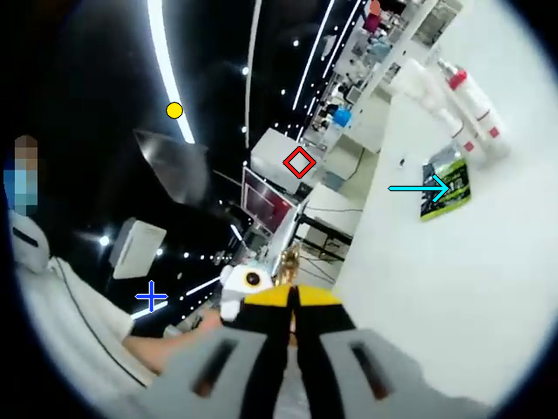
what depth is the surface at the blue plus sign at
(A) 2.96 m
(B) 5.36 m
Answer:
A
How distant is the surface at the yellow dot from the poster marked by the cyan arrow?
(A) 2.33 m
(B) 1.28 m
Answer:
A
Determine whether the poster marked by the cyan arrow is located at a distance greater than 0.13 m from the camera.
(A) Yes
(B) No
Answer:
A
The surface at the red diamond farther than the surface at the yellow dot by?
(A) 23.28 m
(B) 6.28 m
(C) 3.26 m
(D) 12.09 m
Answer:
C
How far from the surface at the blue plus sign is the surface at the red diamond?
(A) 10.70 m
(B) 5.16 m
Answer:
B
